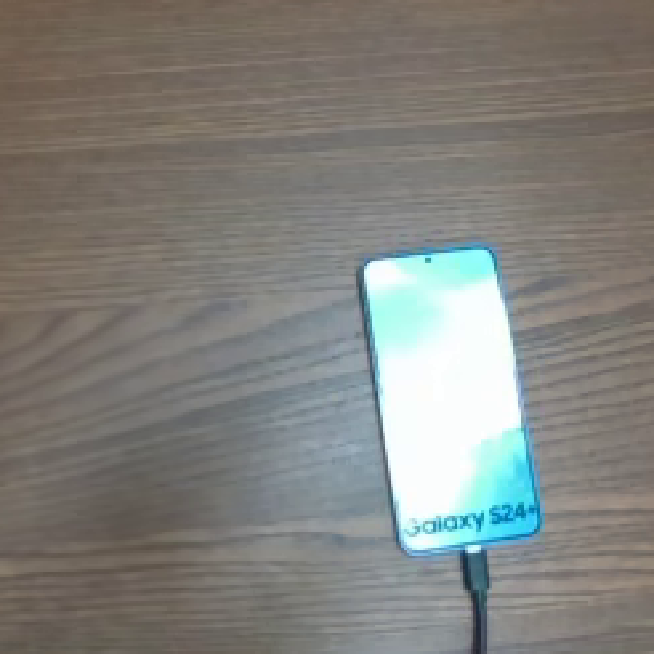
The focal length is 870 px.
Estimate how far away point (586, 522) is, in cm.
46.0
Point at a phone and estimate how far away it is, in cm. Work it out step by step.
Position in the image: (442, 346)
Edges: (427, 250), (472, 544)
Size in the image = sqrt((472 - 427)^2 + (544 - 250)^2) = 297 px
True size ≈ 15.7 cm
Depth = focal length * true size / size in the image = 870 * 15.7 / 297 = 46.0 cm
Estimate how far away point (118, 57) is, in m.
0.482
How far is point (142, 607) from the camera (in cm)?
43.5
